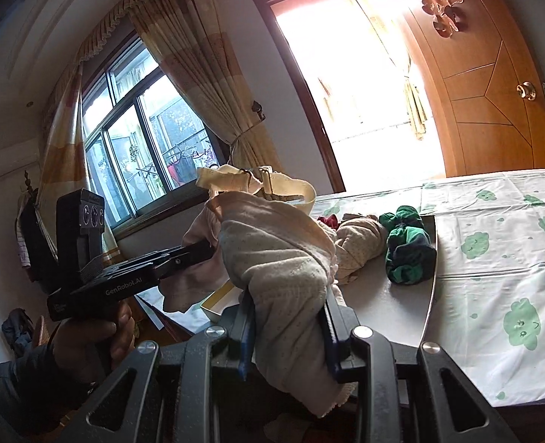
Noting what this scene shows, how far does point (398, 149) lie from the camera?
2.370m

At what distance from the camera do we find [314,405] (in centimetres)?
7.3

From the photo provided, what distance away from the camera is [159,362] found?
2.48 inches

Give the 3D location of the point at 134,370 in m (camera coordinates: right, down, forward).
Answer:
(-0.047, 0.048, 0.054)

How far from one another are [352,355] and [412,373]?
0.024 metres

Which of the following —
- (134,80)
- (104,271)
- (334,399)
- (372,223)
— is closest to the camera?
(334,399)

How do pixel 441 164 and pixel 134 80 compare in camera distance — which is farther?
pixel 441 164

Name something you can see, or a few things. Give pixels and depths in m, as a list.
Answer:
- beige roll (359, 247): 0.277 m
- cream dotted underwear (280, 266): 0.100 m
- green roll (408, 255): 0.224 m

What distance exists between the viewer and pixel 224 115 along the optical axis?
3.810 ft

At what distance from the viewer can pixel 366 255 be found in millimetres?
280

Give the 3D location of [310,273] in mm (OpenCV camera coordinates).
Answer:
(17, 22, 98)

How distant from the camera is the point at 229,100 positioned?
112.9cm

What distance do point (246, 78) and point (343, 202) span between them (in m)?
0.979

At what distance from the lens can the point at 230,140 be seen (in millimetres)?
1215

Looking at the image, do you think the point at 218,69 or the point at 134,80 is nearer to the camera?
the point at 218,69

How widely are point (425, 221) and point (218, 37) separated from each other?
137.0 centimetres

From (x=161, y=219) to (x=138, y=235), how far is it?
13.78 inches

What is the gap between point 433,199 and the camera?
0.401 metres
